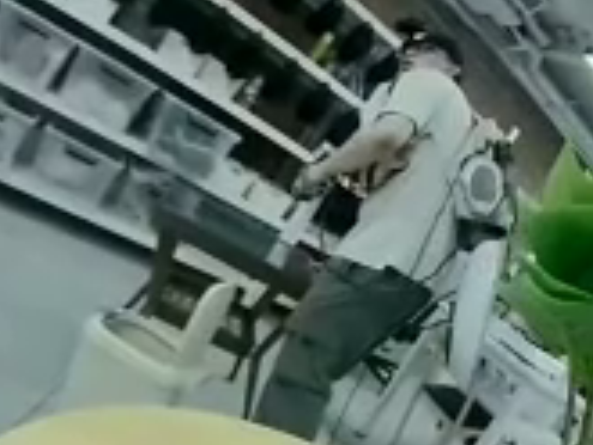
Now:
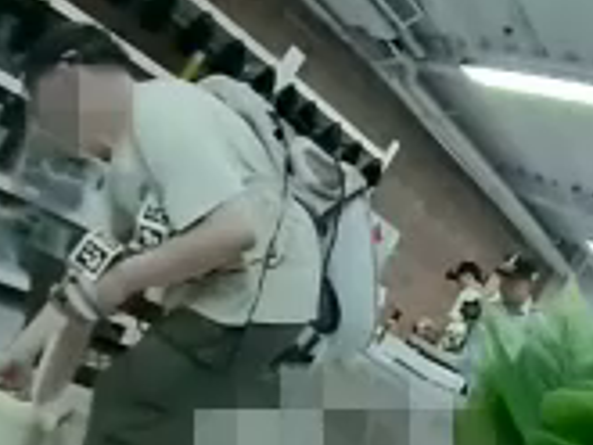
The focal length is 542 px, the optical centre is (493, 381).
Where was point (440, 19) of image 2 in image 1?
[565, 8]
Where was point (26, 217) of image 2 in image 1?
[158, 181]
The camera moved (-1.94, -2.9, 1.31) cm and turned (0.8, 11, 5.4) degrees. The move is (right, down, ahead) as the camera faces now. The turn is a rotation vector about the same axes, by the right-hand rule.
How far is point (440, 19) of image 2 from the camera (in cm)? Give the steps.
In image 1: (565, 8)
Lens distortion: too large to triangulate
Estimated depth ≈ 336.7 cm
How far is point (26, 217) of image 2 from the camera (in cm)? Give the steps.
In image 1: (158, 181)
Lens distortion: too large to triangulate
Estimated depth ≈ 209.6 cm
